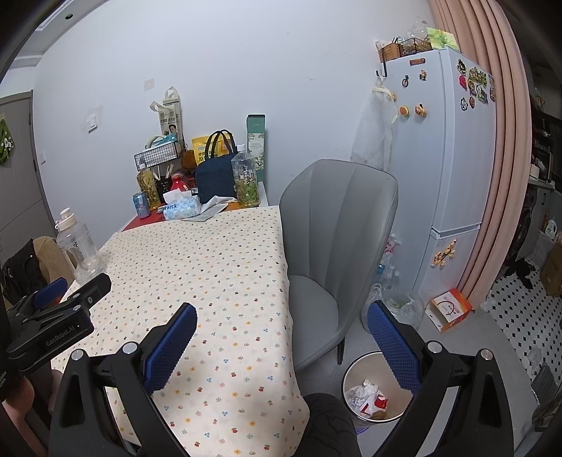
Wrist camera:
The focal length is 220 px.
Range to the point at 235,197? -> roughly 85.5 centimetres
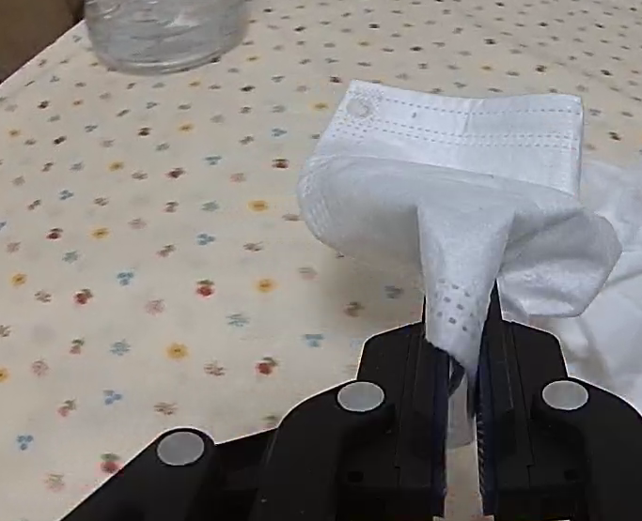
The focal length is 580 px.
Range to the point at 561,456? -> roughly 7.1 centimetres
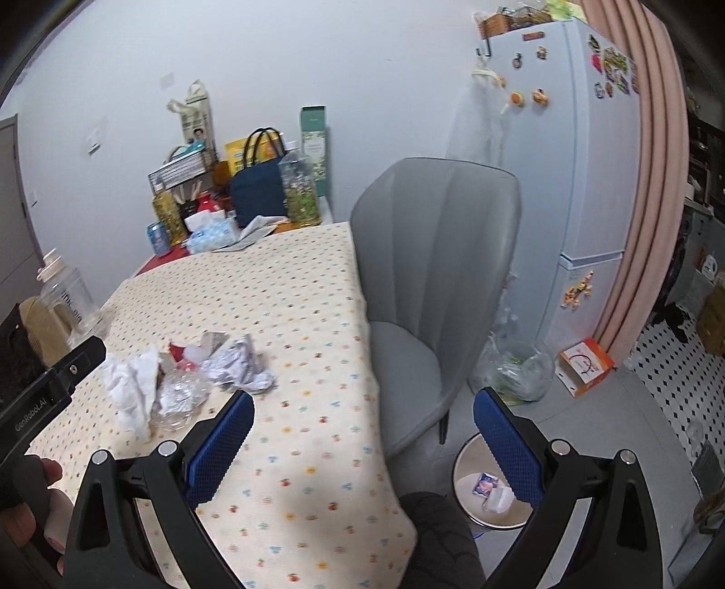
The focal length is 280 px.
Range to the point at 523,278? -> roughly 102.7 centimetres
